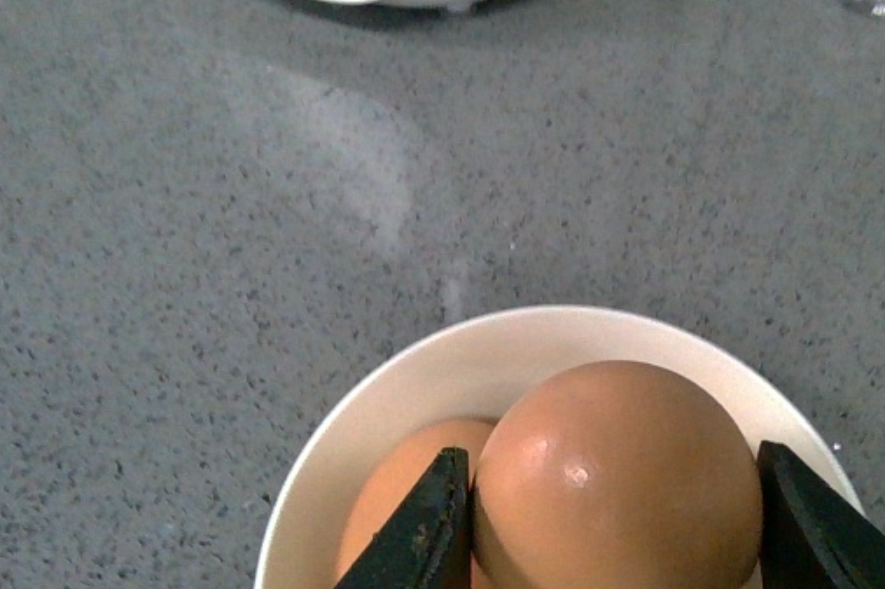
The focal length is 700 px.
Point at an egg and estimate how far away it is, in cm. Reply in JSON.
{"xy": [618, 485], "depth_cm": 8.5}
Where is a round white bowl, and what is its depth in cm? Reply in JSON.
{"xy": [481, 362], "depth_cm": 16.4}
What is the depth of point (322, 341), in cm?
21.8
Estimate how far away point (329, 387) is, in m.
0.208
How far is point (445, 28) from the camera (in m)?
0.322
